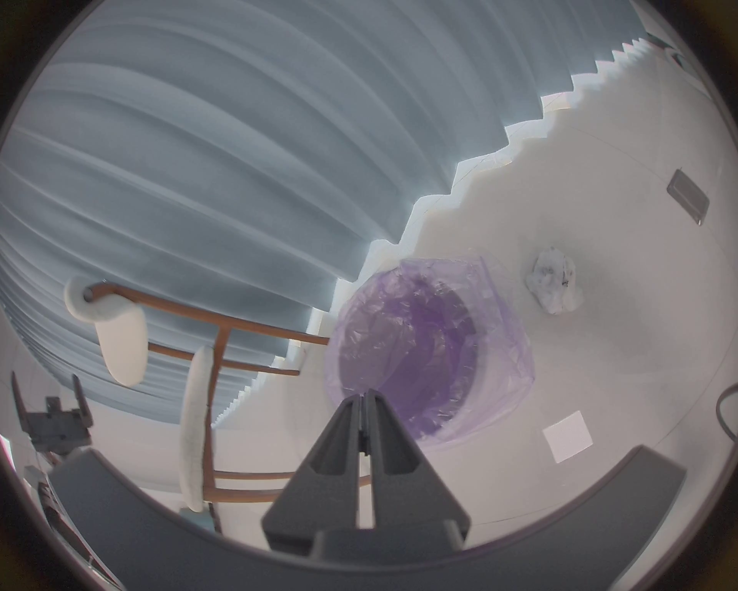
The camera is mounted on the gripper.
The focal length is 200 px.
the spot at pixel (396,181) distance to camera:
533 mm
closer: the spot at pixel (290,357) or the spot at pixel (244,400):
the spot at pixel (290,357)
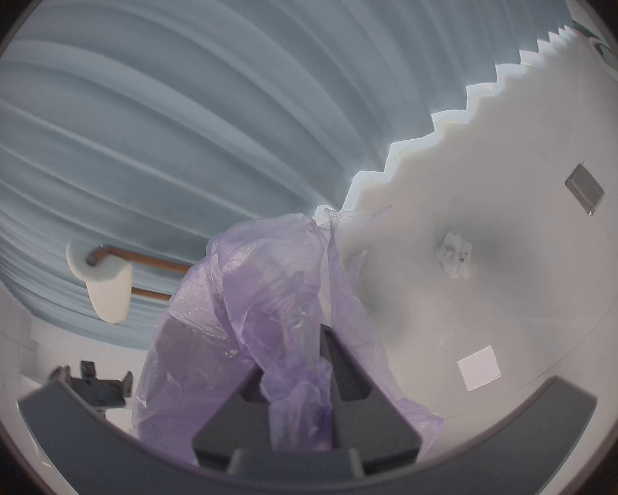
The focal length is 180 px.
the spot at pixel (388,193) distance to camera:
587 mm
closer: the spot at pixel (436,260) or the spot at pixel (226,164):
the spot at pixel (436,260)
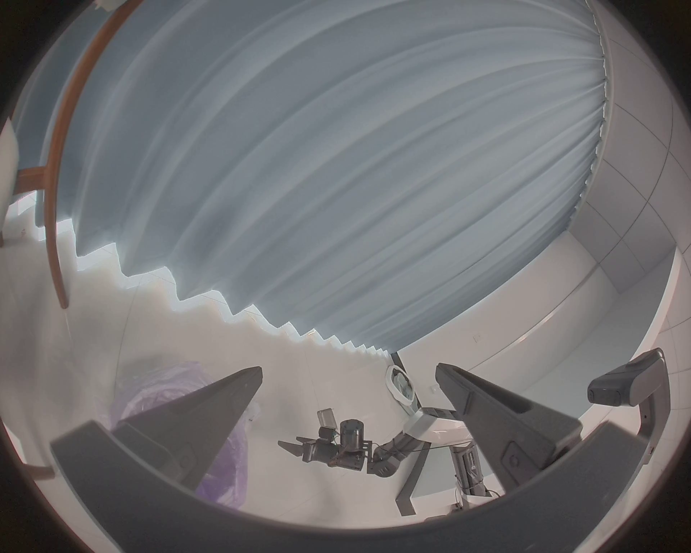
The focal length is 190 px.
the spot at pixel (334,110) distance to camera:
302 mm
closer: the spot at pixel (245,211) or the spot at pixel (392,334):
the spot at pixel (245,211)
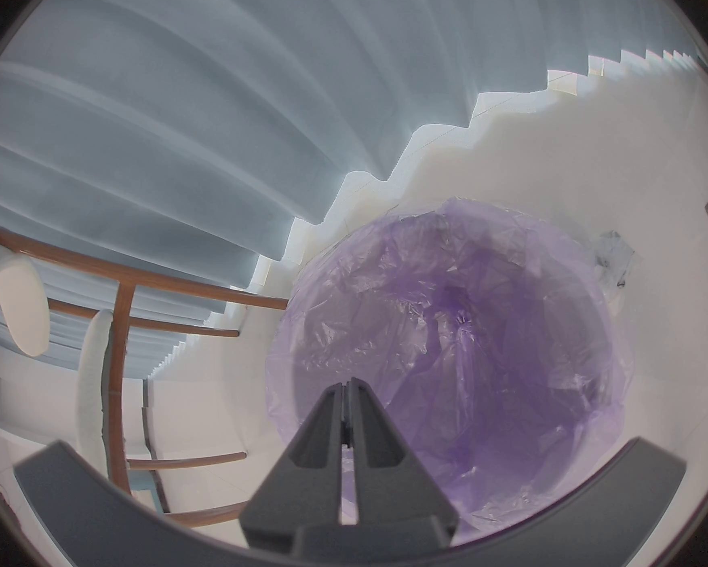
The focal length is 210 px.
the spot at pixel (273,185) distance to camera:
381 mm
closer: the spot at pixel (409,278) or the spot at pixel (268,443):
the spot at pixel (409,278)
